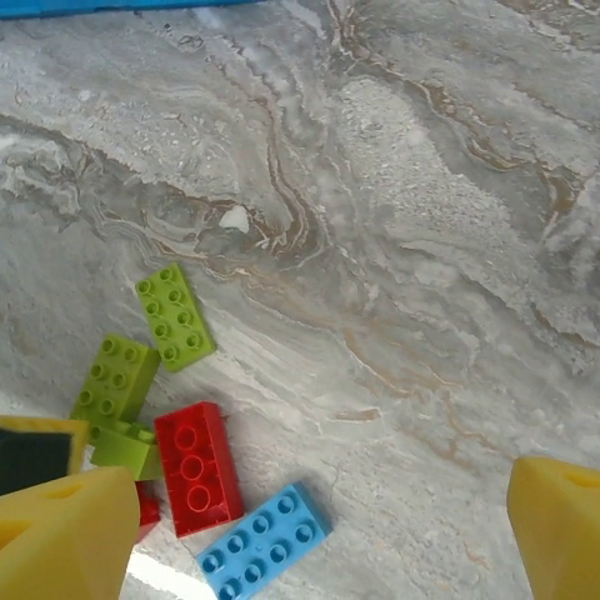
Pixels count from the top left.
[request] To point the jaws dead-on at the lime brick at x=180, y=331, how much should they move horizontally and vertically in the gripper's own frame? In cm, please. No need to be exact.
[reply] left: 8 and down: 7
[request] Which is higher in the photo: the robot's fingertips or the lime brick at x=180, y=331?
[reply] the lime brick at x=180, y=331
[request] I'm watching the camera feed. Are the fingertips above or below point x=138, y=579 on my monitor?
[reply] above
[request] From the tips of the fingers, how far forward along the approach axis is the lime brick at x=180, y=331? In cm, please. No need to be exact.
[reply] 19
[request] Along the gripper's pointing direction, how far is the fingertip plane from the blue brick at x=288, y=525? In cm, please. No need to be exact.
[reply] 10
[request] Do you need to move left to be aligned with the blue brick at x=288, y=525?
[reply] yes
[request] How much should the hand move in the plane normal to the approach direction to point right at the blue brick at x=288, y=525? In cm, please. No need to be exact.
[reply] left: 2 and down: 13
